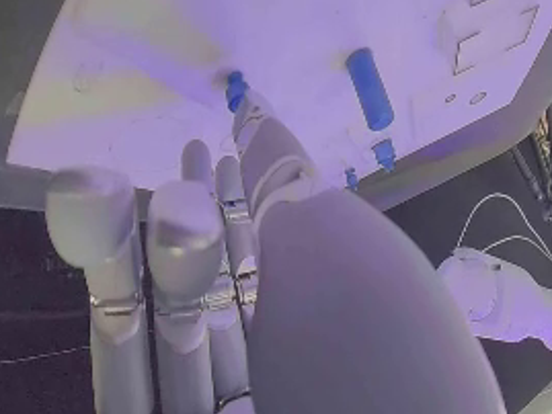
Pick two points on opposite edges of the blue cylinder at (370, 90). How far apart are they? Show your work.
True size ≈ 4.1 cm
Opposite edges: (357, 52), (383, 128)
Apparent size = √((383 − 357)² + (128 − 52)²) = 80 px
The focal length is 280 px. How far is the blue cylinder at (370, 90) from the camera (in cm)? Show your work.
Distance = focal length × true size ÷ apparent size = 280 × 4.1 ÷ 80 = 14.3 cm
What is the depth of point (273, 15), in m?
0.13
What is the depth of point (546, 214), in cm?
64.2
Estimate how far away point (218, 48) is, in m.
0.13
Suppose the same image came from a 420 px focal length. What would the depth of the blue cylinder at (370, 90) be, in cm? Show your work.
Distance = focal length × true size ÷ apparent size = 420 × 4.1 ÷ 80 = 21.5 cm
